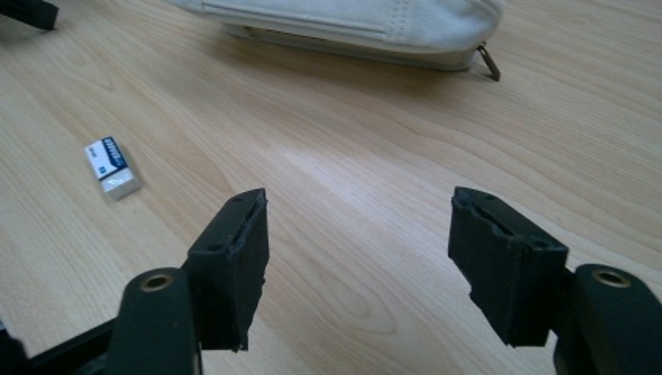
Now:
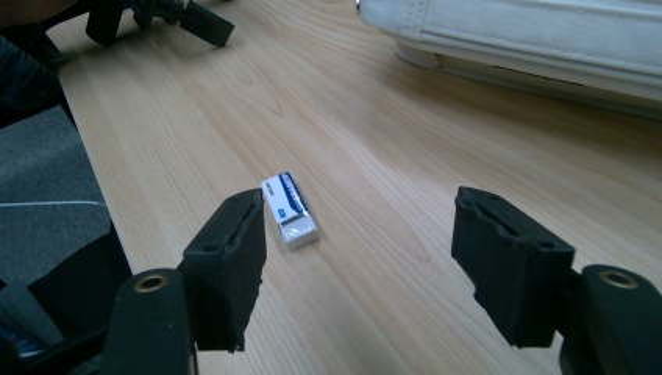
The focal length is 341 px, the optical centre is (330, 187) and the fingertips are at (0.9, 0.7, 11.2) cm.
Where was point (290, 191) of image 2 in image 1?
[112, 151]
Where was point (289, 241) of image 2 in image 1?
[108, 191]
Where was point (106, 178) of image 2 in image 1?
out of view
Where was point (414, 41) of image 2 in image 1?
[199, 12]
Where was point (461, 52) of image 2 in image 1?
[237, 19]
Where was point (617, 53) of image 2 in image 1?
[329, 13]
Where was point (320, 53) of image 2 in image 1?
[154, 32]
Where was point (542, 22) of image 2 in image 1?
out of view
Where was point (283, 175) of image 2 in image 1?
[106, 139]
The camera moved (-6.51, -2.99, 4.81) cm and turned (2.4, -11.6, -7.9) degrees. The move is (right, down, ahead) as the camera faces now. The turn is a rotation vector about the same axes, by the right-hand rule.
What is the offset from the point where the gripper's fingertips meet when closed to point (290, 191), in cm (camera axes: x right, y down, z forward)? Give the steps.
Match in image 1: (112, 151)
Lens distortion: small
With the camera's turn undone = (112, 151) rotated by (-2.4, 11.6, 7.9) degrees = (205, 146)
Shift in x = 205 - 290 = -85 px
Pixels from centre = 205 - 330 = -125 px
Depth = (focal length * move right - pixels from centre * move ahead) / shift = (341 * (-6.51) - (-125) * 4.81) / (-85) = (-2219.91 - (-601.25)) / (-85) = -1618.66 / (-85) = 19.0 cm
Right of the camera = (x - centre x) * depth / focal length = (290 - 330) * 19.0 / 341 = -2.2 cm
Down from the camera = (y - centre y) * depth / focal length = (191 - 187) * 19.0 / 341 = 0.2 cm
From the fingertips = (right, down, depth) - fingertips = (-2.2, 0.2, 19.0) - (0.9, 0.7, 11.2) = (-3.1, -0.5, 7.8) cm
Between the fingers? no
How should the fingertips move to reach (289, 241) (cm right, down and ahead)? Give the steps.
Match in image 1: (108, 191)
Lens distortion: small
With the camera's turn undone = (108, 191) rotated by (-2.4, 11.6, 7.9) degrees = (196, 181)
Shift in x = 196 - 289 = -93 px
Pixels from centre = 196 - 330 = -134 px
Depth = (focal length * move right - pixels from centre * move ahead) / shift = (341 * (-6.51) - (-134) * 4.81) / (-93) = (-2219.91 - (-644.54)) / (-93) = -1575.37 / (-93) = 16.9 cm
Right of the camera = (x - centre x) * depth / focal length = (289 - 330) * 16.9 / 341 = -2.0 cm
Down from the camera = (y - centre y) * depth / focal length = (241 - 187) * 16.9 / 341 = 2.7 cm
From the fingertips = (right, down, depth) - fingertips = (-2.0, 2.7, 16.9) - (0.9, 0.7, 11.2) = (-2.9, 2.0, 5.7) cm
Between the fingers? no
